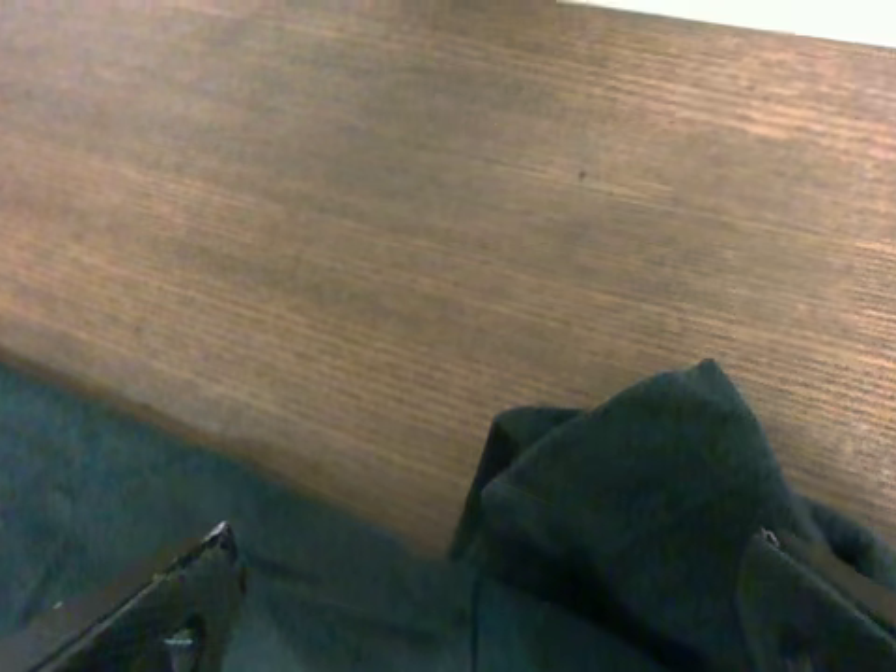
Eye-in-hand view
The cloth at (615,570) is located three centimetres from the end effector's fingertips.
